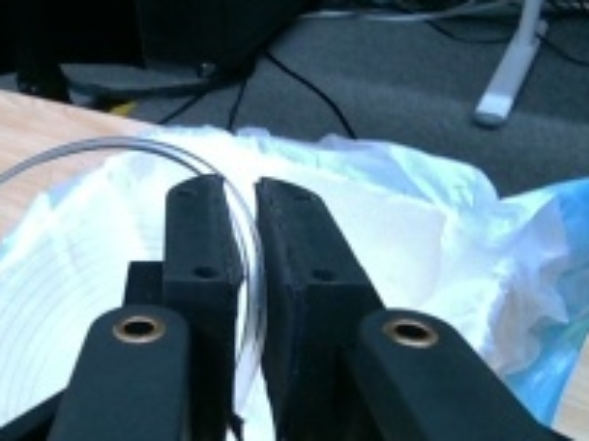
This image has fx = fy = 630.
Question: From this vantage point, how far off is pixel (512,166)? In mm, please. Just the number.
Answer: 1476

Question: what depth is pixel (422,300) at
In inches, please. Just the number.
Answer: 9.2

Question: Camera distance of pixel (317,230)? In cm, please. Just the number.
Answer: 9.4

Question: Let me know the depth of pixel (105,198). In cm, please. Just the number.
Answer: 25.2

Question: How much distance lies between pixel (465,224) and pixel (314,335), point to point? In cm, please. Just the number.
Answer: 14.8

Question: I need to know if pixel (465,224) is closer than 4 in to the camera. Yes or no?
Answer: No.

